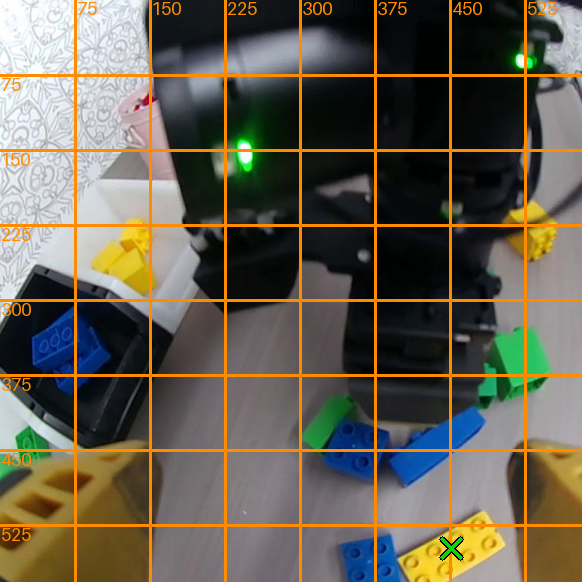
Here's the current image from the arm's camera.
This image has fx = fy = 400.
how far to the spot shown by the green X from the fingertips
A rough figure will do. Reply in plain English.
Distance from the fingertips to the spot shown by the green X: 0.18 metres.
